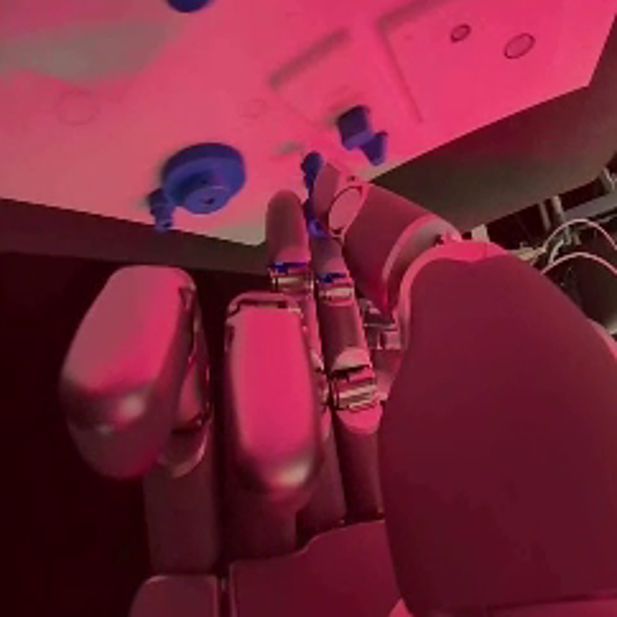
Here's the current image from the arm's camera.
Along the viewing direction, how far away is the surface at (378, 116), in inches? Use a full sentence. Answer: The camera is separated from the surface at (378, 116) by 9.0 in.
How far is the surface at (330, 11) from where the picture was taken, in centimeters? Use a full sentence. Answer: Measured from the camera, the surface at (330, 11) is 14.9 cm away.
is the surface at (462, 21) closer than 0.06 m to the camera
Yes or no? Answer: No
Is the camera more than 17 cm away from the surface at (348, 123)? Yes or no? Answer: Yes
